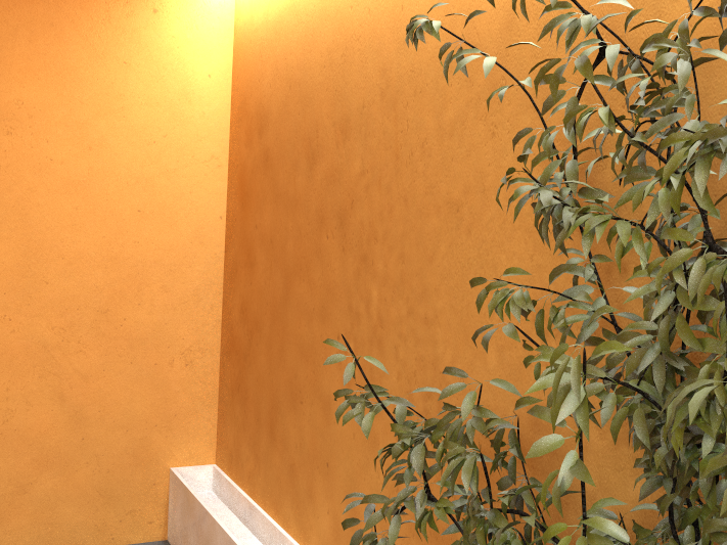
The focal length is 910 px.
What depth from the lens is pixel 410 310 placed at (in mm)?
3038

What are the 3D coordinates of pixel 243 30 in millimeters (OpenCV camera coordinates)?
(-601, -1220, 4633)

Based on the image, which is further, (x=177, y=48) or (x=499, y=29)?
(x=177, y=48)

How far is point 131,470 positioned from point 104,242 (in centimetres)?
120

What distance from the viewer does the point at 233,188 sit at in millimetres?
4745

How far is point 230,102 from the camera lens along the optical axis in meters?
4.81

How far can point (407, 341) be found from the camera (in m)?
3.05

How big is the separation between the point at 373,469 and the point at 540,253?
1.22 meters

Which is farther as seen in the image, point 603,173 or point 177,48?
point 177,48

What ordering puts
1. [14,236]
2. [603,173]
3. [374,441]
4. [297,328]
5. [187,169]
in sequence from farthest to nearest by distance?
1. [187,169]
2. [14,236]
3. [297,328]
4. [374,441]
5. [603,173]

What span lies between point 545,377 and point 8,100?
361cm

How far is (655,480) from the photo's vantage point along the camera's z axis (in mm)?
1627

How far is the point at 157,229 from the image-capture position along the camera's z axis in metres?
4.70

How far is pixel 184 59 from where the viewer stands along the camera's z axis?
4679 millimetres

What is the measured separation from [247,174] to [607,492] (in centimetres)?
285

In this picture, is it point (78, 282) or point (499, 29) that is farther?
point (78, 282)

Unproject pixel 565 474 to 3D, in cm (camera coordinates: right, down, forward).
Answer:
(33, 33, 147)

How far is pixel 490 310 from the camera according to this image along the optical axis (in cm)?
201

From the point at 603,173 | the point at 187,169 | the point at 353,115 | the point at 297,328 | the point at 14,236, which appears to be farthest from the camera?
the point at 187,169

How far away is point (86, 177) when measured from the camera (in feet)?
14.8

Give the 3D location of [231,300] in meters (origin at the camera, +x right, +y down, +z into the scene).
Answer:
(-0.69, 0.14, 4.75)

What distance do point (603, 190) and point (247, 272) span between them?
261 cm

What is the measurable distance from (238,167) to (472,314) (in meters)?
2.30
